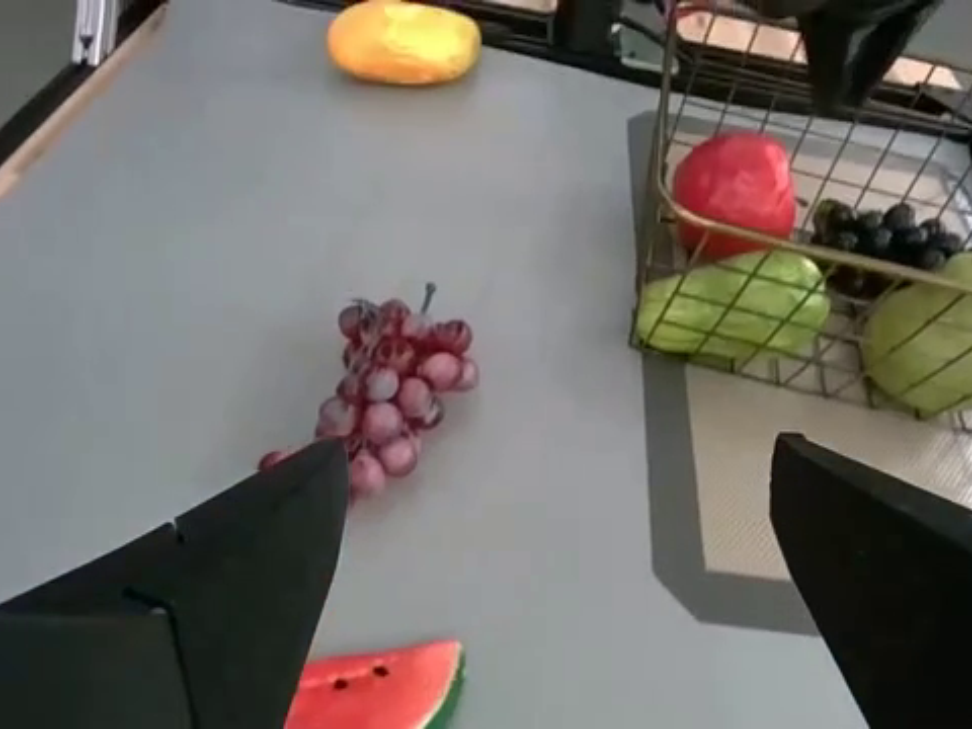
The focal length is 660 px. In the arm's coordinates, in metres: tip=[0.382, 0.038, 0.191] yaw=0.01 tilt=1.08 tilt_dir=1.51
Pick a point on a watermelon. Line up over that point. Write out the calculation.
Watermelon: pixel (389, 689)
Spot straight below the gripper: below the image
Gap right in the image ≈ -0.034 m
Gap up in the image ≈ 0.009 m
Image right, in the arm's axes = (cos(yaw), sin(yaw)) = (cos(0.01), sin(0.01)) = (1.000, 0.010)
Image up, in the arm's axes = (-sin(yaw), cos(yaw)) = (-0.010, 1.000)
Move = gap right × image right + gap up × image up = -0.034 × (1.000, 0.010) + 0.009 × (-0.010, 1.000) = (-0.034, 0.009) m
Goal = tip + move = (0.382, 0.038) + (-0.034, 0.009) = (0.348, 0.047) m
Distance to move = √((-0.034)² + 0.009²) = 0.035 m
Lined up already (within 0.02 m)? 0.035 ≥ 0.02, so no
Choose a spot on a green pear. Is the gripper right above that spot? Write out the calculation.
Green pear: pixel (764, 280)
Spot straight below the gripper: below the image
Gap right in the image ≈ 0.118 m
Gap up in the image ≈ 0.165 m
Image right, in the arm's axes = (cos(yaw), sin(yaw)) = (cos(0.01), sin(0.01)) = (1.000, 0.010)
Image up, in the arm's axes = (-sin(yaw), cos(yaw)) = (-0.010, 1.000)
Move = gap right × image right + gap up × image up = 0.118 × (1.000, 0.010) + 0.165 × (-0.010, 1.000) = (0.116, 0.166) m
Goal = tip + move = (0.382, 0.038) + (0.116, 0.166) = (0.498, 0.204) m
Distance to move = √(0.116² + 0.166²) = 0.203 m
Lined up (within 0.02 m)? 0.203 ≥ 0.02, so no
